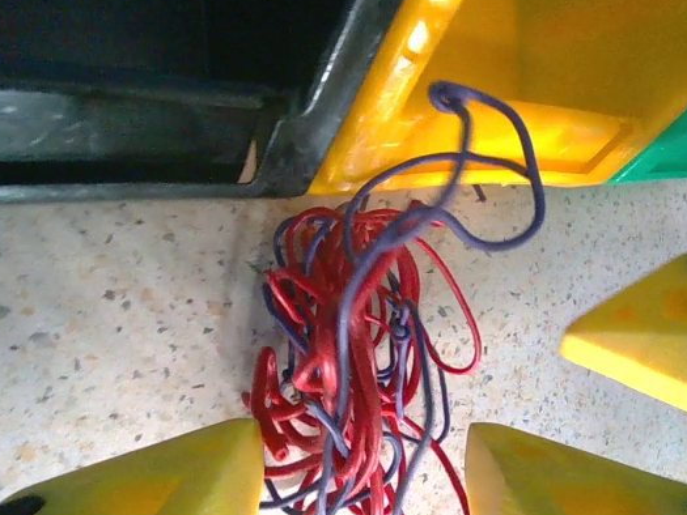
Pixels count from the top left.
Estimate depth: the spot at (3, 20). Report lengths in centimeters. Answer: Roughly 10.8 cm from the viewpoint.
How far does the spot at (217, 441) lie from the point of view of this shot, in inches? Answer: 3.2 in or so.
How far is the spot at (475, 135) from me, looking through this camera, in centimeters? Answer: 12.8 cm from the camera.
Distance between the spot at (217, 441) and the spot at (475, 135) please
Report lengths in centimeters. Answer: approx 9.3 cm
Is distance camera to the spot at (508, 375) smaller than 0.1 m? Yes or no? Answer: no
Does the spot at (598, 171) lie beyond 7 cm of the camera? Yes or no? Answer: yes
